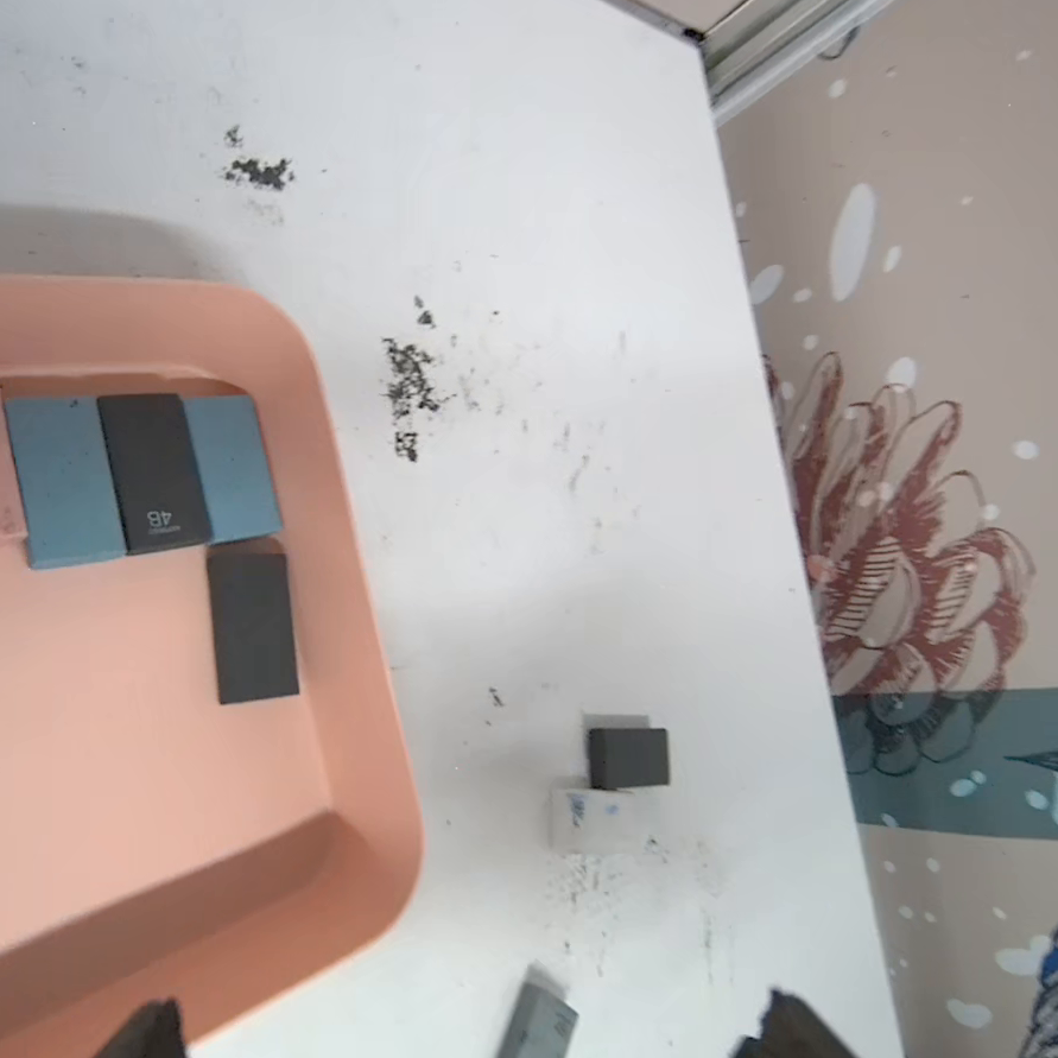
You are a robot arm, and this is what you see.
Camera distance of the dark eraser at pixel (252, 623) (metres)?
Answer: about 0.257 metres
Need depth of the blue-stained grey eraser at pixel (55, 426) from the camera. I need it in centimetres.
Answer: about 22.8 centimetres
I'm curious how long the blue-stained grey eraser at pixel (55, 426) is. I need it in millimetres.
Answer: about 45 millimetres
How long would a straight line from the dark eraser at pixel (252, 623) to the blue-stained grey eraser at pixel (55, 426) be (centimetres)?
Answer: about 7.8 centimetres
